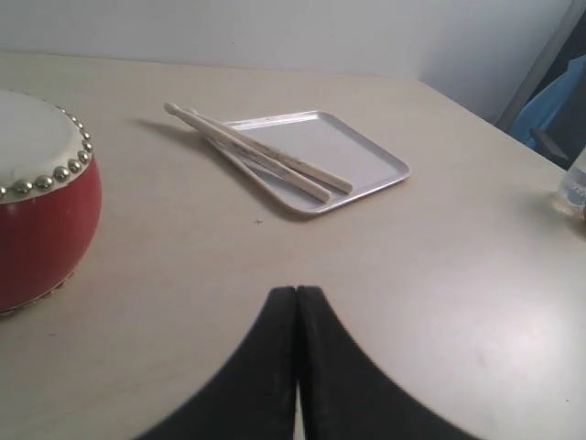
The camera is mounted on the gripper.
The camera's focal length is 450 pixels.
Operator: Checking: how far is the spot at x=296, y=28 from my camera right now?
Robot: 814mm
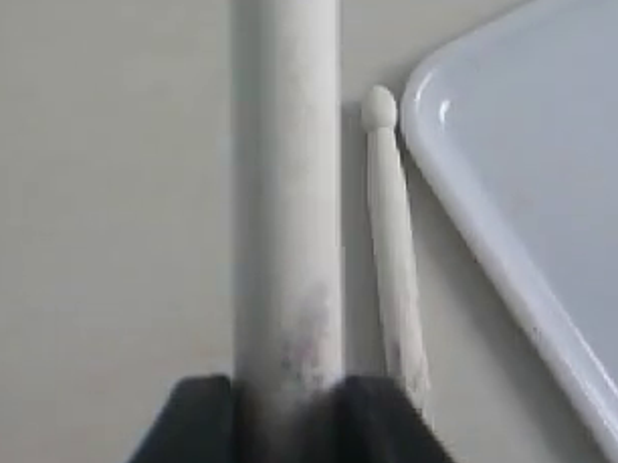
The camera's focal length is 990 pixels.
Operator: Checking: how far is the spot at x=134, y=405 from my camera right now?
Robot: 342mm
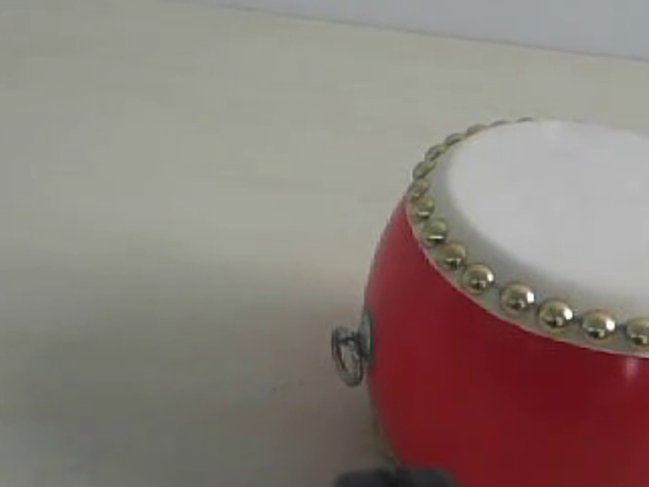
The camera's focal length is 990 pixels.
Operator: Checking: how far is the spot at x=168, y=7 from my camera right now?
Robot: 657mm
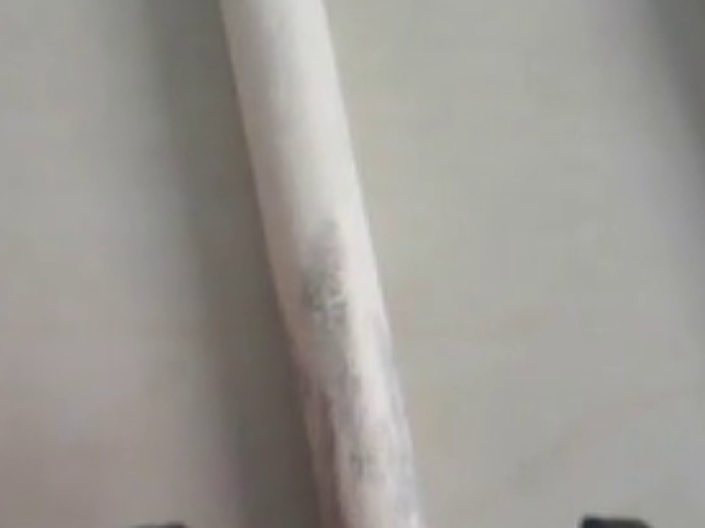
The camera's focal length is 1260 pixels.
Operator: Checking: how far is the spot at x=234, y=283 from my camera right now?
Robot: 166mm
